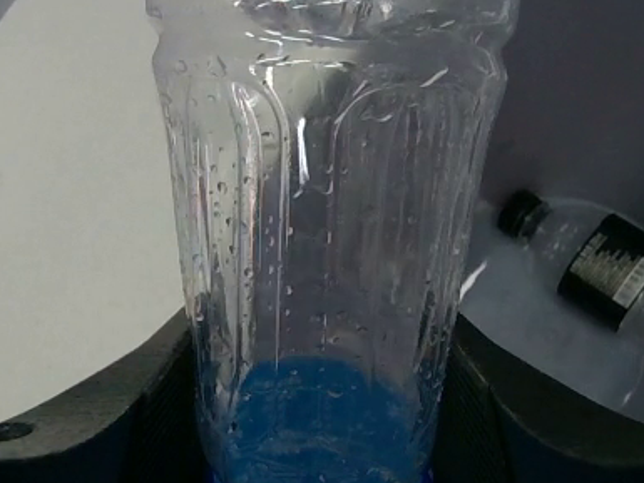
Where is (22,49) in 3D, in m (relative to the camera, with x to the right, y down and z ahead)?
(-0.286, -0.184, 0.620)

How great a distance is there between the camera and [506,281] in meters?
0.460

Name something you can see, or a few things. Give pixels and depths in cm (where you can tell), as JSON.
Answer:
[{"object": "dark-labelled bottle", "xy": [598, 266], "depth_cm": 41.0}, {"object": "held bottle", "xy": [332, 276]}]

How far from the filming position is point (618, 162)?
0.364 m

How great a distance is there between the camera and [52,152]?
1.927 feet

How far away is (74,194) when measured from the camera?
573mm

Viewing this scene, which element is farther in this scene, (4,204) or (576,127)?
(4,204)

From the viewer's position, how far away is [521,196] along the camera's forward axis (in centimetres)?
44.5

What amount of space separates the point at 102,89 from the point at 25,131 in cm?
8.5

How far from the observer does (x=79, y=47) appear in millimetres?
602

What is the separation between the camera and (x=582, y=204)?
1.419 feet

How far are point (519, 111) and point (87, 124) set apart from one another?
400 mm

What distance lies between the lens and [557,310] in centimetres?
44.9

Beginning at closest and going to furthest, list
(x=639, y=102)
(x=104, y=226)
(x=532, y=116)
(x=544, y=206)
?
1. (x=639, y=102)
2. (x=532, y=116)
3. (x=544, y=206)
4. (x=104, y=226)

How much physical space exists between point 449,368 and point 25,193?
56.6cm

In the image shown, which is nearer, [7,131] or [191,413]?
[191,413]

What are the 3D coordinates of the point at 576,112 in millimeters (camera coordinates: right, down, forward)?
(128, -65, 327)
